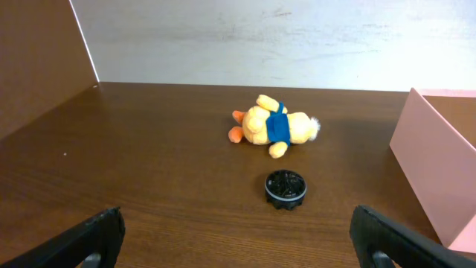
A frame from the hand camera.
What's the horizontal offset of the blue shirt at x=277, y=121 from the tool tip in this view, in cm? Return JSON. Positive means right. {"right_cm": 5.8}
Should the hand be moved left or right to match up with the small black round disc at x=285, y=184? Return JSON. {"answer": "right"}
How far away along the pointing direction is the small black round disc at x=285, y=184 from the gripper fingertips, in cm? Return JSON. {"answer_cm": 17.6}
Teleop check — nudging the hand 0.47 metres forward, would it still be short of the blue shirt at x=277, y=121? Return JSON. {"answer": false}
